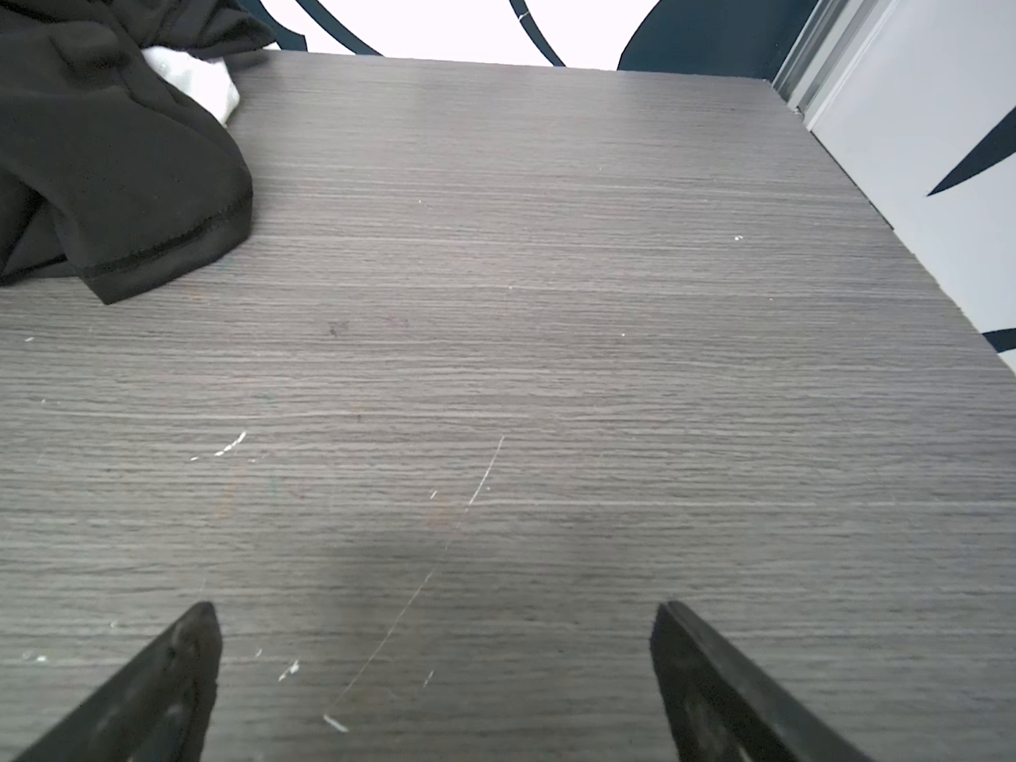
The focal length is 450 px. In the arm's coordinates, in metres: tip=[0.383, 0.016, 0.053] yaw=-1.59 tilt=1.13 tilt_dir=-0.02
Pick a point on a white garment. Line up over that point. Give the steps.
White garment: pixel (188, 67)
Going straight down, the gripper lands at: (435, 654)
Gap right in the image ≈ -0.152 m
Gap up in the image ≈ 0.285 m
Image right, in the arm's axes = (cos(yaw), sin(yaw)) = (cos(-1.59), sin(-1.59)) = (-0.019, -1.000)
Image up, in the arm's axes = (-sin(yaw), cos(yaw)) = (1.000, -0.019)
Move = gap right * image right + gap up * image up = -0.152 * (-0.019, -1.000) + 0.285 * (1.000, -0.019) = (0.288, 0.147) m
New position = tip + move = (0.383, 0.016) + (0.288, 0.147) = (0.671, 0.163) m
Distance to move = sqrt(0.288^2 + 0.147^2) = 0.323 m
Lined up already (within 0.02 m)? 0.323 >= 0.02, so no
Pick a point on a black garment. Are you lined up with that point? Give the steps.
Black garment: pixel (78, 172)
Going straight down, the gripper lands at: (435, 654)
Gap right in the image ≈ -0.144 m
Gap up in the image ≈ 0.150 m
Image right, in the arm's axes = (cos(yaw), sin(yaw)) = (cos(-1.59), sin(-1.59)) = (-0.019, -1.000)
Image up, in the arm's axes = (-sin(yaw), cos(yaw)) = (1.000, -0.019)
Move = gap right * image right + gap up * image up = -0.144 * (-0.019, -1.000) + 0.150 * (1.000, -0.019) = (0.153, 0.141) m
New position = tip + move = (0.383, 0.016) + (0.153, 0.141) = (0.536, 0.157) m
Distance to move = sqrt(0.153^2 + 0.141^2) = 0.208 m
Lined up (within 0.02 m)? 0.208 >= 0.02, so no
